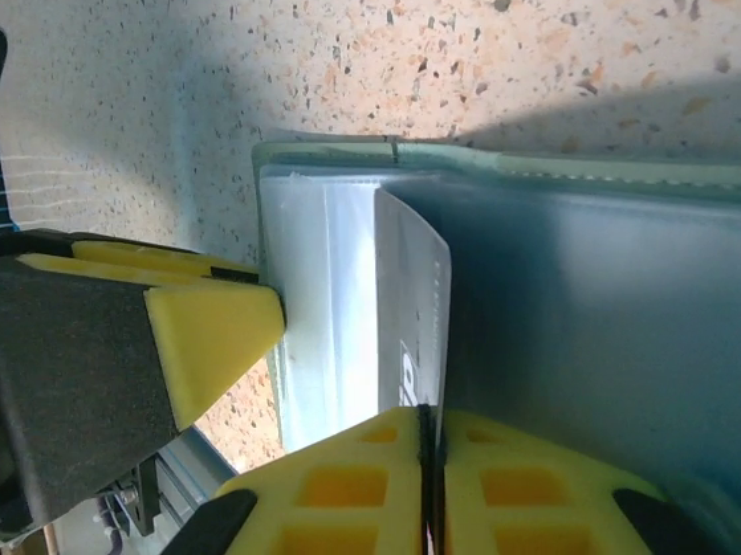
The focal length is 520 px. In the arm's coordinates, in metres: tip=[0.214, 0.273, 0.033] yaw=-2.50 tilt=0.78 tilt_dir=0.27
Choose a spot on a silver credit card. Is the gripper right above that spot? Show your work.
Silver credit card: at (412, 290)
Going straight down, the gripper lands at: (504, 390)
Gap right in the image ≈ -0.019 m
Gap up in the image ≈ 0.019 m
Image right, in the arm's axes = (cos(yaw), sin(yaw)) = (cos(-2.50), sin(-2.50)) = (-0.801, -0.598)
Image up, in the arm's axes = (-sin(yaw), cos(yaw)) = (0.598, -0.801)
Move = gap right × image right + gap up × image up = -0.019 × (-0.801, -0.598) + 0.019 × (0.598, -0.801) = (0.027, -0.004) m
Target = tip + move = (0.214, 0.273) + (0.027, -0.004) = (0.241, 0.269) m
Distance to move = √(0.027² + (-0.004)²) = 0.027 m
Lined up (within 0.02 m)? 0.027 ≥ 0.02, so no
